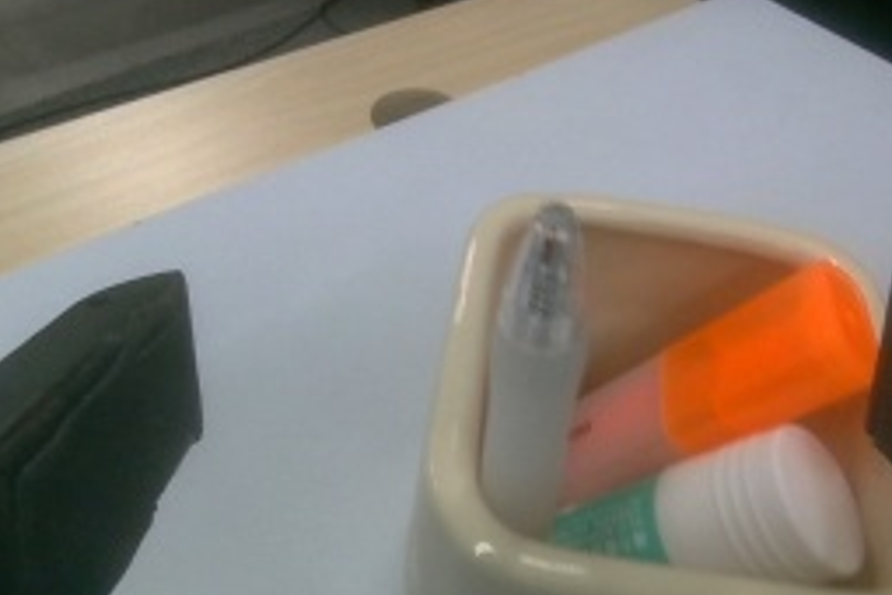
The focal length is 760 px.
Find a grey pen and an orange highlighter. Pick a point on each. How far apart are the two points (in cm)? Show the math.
Grey pen: pixel (536, 344), depth ~ 8.3 cm
Orange highlighter: pixel (781, 358), depth ~ 13.3 cm
Gap across the image ~ 4.9 cm
Depth gap = 13.3 - 8.3 = 5.0 cm
Total distance = sqrt(gap across the image**2 + depth gap**2) = sqrt(4.9**2 + 5.0**2) = 7.0 cm
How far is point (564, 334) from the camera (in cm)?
8.2
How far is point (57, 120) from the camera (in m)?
1.348
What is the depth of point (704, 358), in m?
0.148
